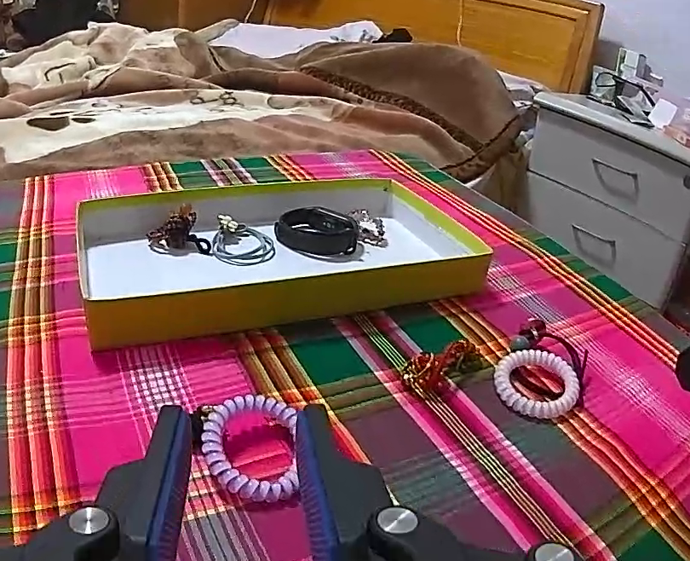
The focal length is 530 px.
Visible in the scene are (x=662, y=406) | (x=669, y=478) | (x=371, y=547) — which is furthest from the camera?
(x=662, y=406)

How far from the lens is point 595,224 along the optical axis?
0.980m

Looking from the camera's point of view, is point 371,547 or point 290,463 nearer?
point 371,547

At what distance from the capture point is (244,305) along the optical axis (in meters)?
0.295

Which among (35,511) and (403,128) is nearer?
(35,511)

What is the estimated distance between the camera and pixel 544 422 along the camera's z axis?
0.896ft

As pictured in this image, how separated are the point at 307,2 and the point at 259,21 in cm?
28.0

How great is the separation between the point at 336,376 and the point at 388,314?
0.252 feet

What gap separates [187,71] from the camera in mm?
1308

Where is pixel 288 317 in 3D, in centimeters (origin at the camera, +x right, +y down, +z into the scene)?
(-3.4, 2.2, 31.5)

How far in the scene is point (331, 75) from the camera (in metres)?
1.175

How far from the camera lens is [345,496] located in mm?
84

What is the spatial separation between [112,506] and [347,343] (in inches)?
9.44

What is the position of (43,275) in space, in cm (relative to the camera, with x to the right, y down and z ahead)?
(-20.9, -0.4, 32.2)

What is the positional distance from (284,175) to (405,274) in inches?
9.99

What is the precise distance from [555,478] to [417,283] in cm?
16.1

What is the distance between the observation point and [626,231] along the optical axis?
0.935m

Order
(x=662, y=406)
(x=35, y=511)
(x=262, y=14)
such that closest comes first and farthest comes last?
(x=35, y=511), (x=662, y=406), (x=262, y=14)

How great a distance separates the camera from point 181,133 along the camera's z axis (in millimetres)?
818

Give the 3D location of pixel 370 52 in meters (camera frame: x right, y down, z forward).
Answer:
(0.076, -0.525, 1.137)

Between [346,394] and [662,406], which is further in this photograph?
[662,406]

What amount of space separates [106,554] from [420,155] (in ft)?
3.006

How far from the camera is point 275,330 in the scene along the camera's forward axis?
311 mm
